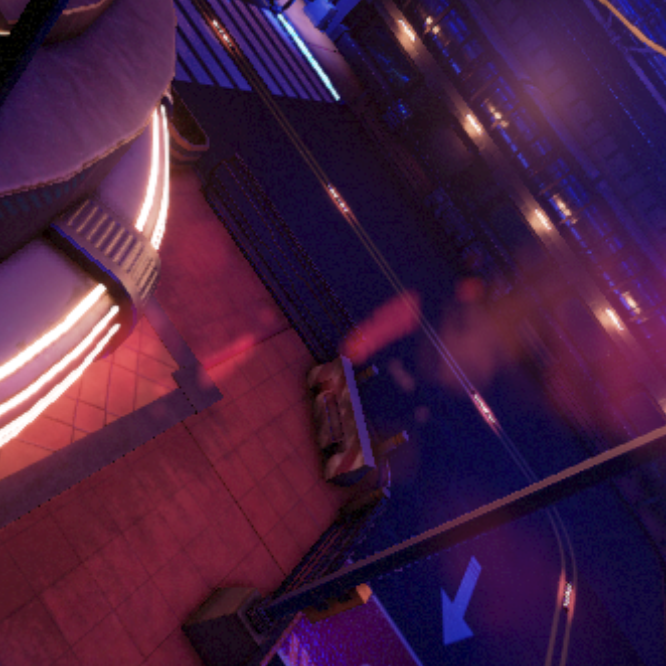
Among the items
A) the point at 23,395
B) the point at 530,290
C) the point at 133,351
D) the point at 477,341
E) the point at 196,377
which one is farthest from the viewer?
the point at 530,290

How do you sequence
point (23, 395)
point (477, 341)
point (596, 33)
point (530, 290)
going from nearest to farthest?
point (23, 395)
point (477, 341)
point (596, 33)
point (530, 290)

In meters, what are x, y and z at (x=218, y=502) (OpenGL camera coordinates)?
(-1.80, -2.62, -9.79)

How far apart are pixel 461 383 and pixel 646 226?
39.6ft

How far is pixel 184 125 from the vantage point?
44.4ft

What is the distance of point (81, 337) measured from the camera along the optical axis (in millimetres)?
3341

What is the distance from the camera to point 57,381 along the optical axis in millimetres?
3172

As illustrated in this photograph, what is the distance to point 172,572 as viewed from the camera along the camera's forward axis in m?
8.50

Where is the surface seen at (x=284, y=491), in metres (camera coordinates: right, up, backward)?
(-0.87, -2.77, -11.06)

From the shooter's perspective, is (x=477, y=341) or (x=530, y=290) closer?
(x=477, y=341)

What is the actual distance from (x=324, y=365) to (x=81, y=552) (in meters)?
6.67

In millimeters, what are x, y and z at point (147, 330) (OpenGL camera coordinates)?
(-3131, 19, -10622)

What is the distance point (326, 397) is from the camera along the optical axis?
42.4ft

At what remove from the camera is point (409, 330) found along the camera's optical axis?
758 inches

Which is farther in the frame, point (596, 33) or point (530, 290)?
point (530, 290)

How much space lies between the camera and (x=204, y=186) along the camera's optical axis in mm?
14207

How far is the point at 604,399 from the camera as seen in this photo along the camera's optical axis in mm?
28733

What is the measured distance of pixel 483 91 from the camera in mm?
27937

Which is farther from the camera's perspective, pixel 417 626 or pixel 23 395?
pixel 417 626

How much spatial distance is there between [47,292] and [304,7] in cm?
2921

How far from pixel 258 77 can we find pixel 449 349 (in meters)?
10.8

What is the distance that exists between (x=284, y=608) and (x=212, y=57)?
16.5 metres

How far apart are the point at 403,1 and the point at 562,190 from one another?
1079 cm
